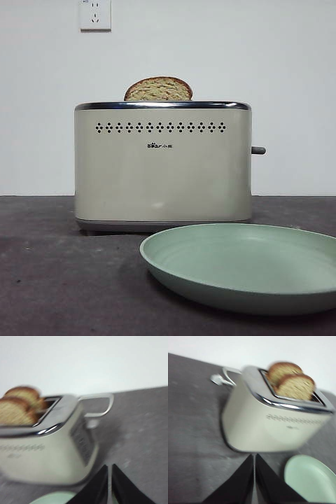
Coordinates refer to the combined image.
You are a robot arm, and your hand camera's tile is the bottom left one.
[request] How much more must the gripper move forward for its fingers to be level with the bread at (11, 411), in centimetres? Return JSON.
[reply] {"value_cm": 23.2}
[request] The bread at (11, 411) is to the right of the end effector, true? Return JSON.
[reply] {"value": false}
